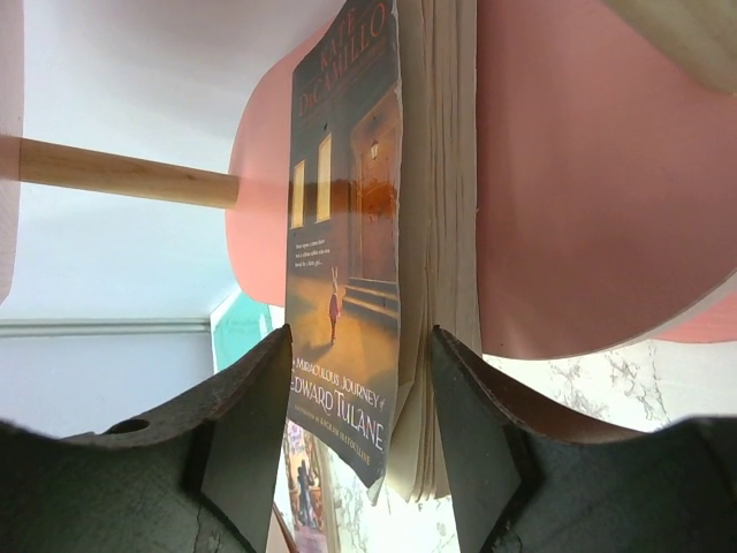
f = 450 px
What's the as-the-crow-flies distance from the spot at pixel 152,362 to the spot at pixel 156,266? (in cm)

35

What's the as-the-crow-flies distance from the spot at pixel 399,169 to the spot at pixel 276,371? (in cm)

8

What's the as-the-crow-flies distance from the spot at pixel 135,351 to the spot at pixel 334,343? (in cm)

95

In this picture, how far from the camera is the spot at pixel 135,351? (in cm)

100

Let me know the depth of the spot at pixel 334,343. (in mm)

195

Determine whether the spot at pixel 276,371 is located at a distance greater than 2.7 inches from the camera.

yes

